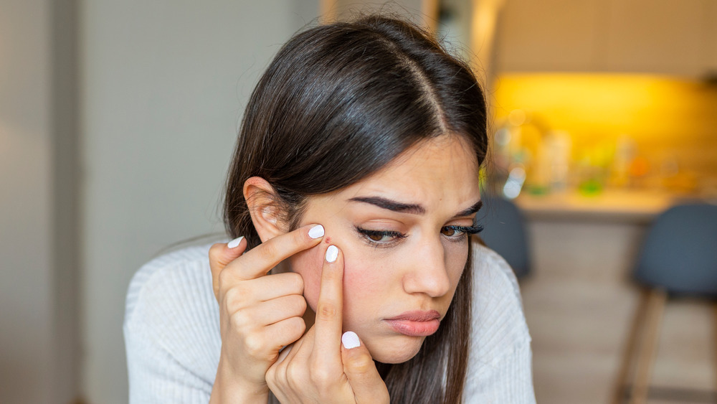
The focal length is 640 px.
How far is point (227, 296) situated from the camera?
3.17ft

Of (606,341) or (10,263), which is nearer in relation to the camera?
(10,263)

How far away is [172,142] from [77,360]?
0.87 metres

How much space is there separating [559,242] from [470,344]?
1.64 metres

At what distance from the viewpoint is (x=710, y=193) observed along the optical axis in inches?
132

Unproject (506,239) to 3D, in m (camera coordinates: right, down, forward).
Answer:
(0.54, 0.14, 2.32)

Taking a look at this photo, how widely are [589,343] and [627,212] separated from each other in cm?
57

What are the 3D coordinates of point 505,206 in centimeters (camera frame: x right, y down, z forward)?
(54, 2, 232)

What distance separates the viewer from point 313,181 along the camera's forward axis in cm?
88

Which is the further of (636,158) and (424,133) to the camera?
(636,158)

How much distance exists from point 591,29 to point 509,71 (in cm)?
51

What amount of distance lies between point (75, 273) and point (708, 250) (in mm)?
2282

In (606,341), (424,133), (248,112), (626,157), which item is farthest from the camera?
(626,157)

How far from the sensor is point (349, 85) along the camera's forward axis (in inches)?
33.7

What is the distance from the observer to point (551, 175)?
342 centimetres

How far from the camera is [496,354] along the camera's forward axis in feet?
3.71

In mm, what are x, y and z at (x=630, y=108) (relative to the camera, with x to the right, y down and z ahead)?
(1645, -563, 3852)

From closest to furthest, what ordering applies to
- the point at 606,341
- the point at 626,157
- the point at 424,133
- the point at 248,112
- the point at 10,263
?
1. the point at 424,133
2. the point at 248,112
3. the point at 10,263
4. the point at 606,341
5. the point at 626,157

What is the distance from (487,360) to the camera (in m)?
1.13

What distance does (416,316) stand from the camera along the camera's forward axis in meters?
0.88

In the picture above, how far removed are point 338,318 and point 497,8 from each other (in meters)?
3.12

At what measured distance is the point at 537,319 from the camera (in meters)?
2.70
